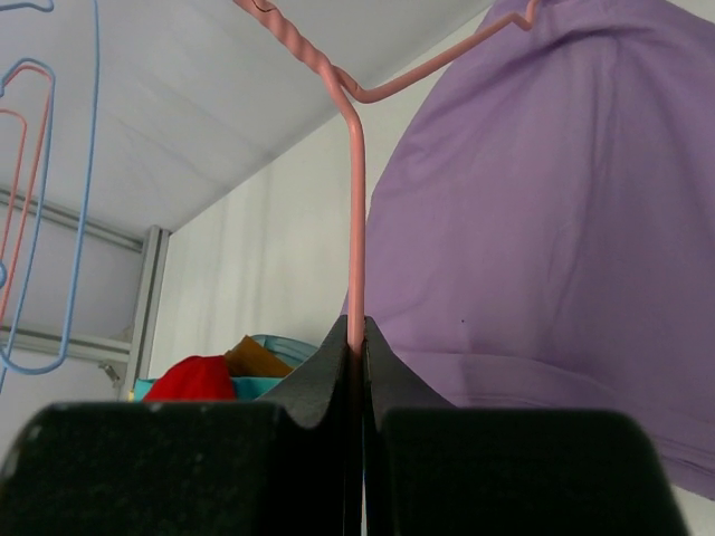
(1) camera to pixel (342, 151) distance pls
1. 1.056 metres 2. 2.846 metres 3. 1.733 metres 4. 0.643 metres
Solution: 4
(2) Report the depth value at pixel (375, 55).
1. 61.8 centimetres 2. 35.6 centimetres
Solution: 1
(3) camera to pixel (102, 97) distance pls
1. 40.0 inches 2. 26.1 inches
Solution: 2
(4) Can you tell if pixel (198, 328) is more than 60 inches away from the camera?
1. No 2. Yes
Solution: 1
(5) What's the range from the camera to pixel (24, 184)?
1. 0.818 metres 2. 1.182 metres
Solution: 1
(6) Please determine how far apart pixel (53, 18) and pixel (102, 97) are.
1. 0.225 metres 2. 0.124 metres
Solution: 2
